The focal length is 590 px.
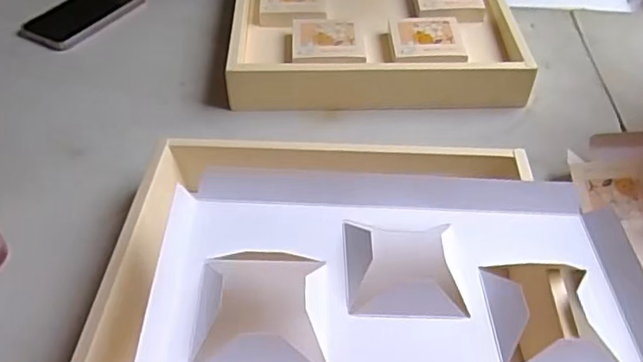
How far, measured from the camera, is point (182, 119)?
680 mm

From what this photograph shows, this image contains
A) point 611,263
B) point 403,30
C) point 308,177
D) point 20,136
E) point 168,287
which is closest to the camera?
point 168,287

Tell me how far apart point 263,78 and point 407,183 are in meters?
0.252

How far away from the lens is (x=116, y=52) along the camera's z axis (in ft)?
2.510

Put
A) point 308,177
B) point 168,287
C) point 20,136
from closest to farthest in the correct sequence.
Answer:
1. point 168,287
2. point 308,177
3. point 20,136

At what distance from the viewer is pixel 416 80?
688 millimetres

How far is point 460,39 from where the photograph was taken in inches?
27.61

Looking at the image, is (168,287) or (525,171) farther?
(525,171)

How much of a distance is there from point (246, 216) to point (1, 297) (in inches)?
8.58

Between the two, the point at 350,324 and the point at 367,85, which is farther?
the point at 367,85

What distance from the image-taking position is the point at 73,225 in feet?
1.863

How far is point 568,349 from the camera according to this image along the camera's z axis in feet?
1.316

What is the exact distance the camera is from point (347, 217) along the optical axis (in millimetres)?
469

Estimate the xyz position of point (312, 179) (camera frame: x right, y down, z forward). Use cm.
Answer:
(-0.8, -0.2, 51.2)

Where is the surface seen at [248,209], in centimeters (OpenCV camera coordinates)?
(-5.8, 2.3, 47.2)

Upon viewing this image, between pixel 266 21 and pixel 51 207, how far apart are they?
0.349 metres

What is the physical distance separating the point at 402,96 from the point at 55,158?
0.386m

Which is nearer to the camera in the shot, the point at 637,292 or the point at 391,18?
the point at 637,292

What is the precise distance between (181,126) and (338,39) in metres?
0.211

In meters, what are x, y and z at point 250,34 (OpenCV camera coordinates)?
(-0.089, -0.185, 0.741)

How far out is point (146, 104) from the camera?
0.699 m

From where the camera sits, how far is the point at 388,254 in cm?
41.3

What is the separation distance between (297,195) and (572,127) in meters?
0.367
